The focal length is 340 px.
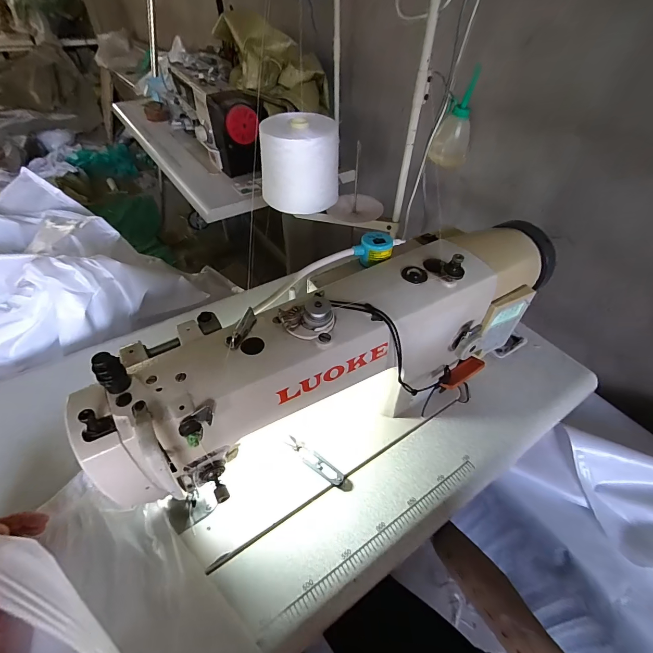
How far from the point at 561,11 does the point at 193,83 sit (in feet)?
3.145

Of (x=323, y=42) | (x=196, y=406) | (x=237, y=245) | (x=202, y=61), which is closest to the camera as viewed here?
(x=196, y=406)

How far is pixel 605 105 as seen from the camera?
0.613m

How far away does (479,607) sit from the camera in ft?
3.120

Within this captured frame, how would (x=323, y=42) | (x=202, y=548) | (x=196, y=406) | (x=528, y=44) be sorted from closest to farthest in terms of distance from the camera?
1. (x=196, y=406)
2. (x=202, y=548)
3. (x=528, y=44)
4. (x=323, y=42)

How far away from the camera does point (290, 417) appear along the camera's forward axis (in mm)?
503

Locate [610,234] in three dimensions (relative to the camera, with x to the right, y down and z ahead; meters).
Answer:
(0.626, -0.204, 0.746)

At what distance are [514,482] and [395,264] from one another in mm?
526

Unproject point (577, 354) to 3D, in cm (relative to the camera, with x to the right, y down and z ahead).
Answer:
(66.2, 7.5, 89.3)

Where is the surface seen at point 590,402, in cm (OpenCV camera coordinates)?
(69.6, 20.0, 89.2)

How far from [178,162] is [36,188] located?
1.395 feet

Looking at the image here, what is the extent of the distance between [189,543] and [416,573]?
947mm

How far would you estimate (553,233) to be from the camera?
0.891 metres

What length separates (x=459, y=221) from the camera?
97.4 centimetres

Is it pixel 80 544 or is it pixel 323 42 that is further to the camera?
pixel 323 42

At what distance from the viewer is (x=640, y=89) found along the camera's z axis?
0.563 m

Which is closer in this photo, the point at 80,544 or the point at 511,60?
the point at 80,544

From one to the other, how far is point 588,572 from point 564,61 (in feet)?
3.032

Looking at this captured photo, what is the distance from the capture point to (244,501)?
0.425 metres

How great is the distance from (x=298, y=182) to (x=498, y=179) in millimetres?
509

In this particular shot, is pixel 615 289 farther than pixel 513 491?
Yes

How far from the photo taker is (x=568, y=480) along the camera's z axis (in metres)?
0.623

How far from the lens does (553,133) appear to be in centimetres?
70.3
